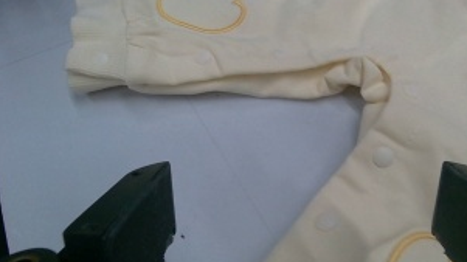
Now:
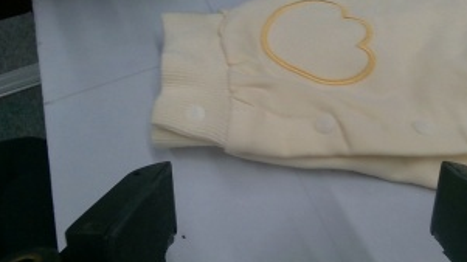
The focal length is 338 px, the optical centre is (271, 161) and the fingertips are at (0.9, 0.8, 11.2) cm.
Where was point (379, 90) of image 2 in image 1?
[248, 32]
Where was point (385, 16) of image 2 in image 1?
out of view
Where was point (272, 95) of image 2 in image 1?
[161, 40]
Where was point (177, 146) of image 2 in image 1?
[92, 90]
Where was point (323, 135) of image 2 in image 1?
[202, 65]
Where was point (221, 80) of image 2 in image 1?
[120, 33]
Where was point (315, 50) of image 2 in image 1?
[200, 8]
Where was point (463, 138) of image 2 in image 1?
[309, 57]
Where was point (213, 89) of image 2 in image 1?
[114, 40]
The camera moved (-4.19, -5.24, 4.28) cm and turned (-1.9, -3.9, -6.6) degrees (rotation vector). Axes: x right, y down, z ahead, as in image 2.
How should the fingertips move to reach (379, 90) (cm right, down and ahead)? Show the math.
Match in image 1: (248, 32)
Lens distortion: small
Corrected for the turn = (248, 32) rotated by (1.9, 3.9, 6.6) degrees = (287, 19)
Shift in x = 287 - 379 = -92 px
Pixels from centre = 287 - 271 = 16 px
Depth = (focal length * move right - pixels from centre * move ahead) / shift = (338 * (-4.19) - 16 * 4.28) / (-92) = (-1416.22 - 68.48) / (-92) = -1484.7 / (-92) = 16.1 cm
Right of the camera = (x - centre x) * depth / focal length = (379 - 271) * 16.1 / 338 = 5.1 cm
Down from the camera = (y - centre y) * depth / focal length = (90 - 161) * 16.1 / 338 = -3.4 cm
From the fingertips = (right, down, depth) - fingertips = (5.1, -3.4, 16.1) - (0.9, 0.8, 11.2) = (4.2, -4.2, 4.9) cm
Between the fingers? no
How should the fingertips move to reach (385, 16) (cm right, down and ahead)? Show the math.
Match in image 1: out of view, so can't triangulate
Estimated depth ~ 18.7 cm
Right of the camera = (x - centre x) * depth / focal length = (385 - 271) * 18.7 / 338 = 6.3 cm
Down from the camera = (y - centre y) * depth / focal length = (16 - 161) * 18.7 / 338 = -8.0 cm
From the fingertips = (right, down, depth) - fingertips = (6.3, -8.0, 18.7) - (0.9, 0.8, 11.2) = (5.4, -8.8, 7.5) cm
Between the fingers? no
